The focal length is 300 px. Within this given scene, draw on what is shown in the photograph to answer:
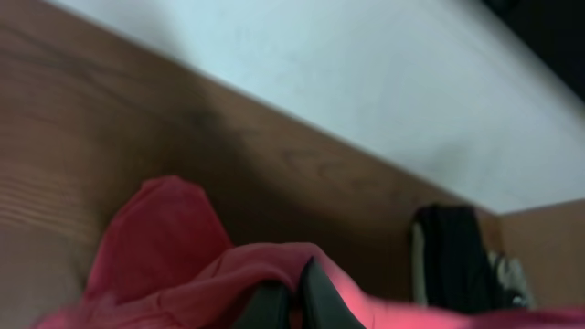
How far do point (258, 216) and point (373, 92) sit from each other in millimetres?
329

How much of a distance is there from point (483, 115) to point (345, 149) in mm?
303

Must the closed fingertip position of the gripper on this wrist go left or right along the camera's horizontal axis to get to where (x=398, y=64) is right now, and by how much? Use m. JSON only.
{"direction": "right", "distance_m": 0.182}

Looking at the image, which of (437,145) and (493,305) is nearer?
(437,145)

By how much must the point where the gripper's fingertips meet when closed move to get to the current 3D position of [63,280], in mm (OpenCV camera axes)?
(-298, 115, 284)

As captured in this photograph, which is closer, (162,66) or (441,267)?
(162,66)

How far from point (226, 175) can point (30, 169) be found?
27.8 centimetres

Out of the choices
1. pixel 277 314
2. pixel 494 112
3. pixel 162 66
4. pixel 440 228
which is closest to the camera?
pixel 277 314

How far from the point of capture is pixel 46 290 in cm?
36.8

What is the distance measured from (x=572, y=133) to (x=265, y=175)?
671 mm

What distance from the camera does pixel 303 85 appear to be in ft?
1.936

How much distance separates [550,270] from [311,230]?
82.3 centimetres

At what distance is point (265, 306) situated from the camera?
0.061 m

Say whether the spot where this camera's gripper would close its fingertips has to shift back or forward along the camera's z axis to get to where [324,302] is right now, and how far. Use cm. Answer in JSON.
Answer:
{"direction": "back", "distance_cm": 3.3}

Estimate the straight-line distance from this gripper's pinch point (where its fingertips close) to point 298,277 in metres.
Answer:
0.018

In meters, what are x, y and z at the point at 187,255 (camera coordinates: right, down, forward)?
(-0.168, 0.141, 0.463)

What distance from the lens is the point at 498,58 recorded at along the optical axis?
1.630 feet

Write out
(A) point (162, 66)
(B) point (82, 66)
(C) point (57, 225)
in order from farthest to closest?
1. (A) point (162, 66)
2. (B) point (82, 66)
3. (C) point (57, 225)

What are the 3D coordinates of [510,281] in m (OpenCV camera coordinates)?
(0.670, 0.360, 0.912)

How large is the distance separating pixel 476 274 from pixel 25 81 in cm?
108.6

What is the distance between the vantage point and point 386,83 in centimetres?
56.2

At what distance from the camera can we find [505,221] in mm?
1041

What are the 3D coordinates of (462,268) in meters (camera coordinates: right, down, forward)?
(0.460, 0.284, 0.810)

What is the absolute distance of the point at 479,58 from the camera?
0.496m

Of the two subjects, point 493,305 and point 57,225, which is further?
point 493,305

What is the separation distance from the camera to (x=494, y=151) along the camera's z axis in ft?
2.366

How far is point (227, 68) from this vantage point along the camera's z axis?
57.3 cm
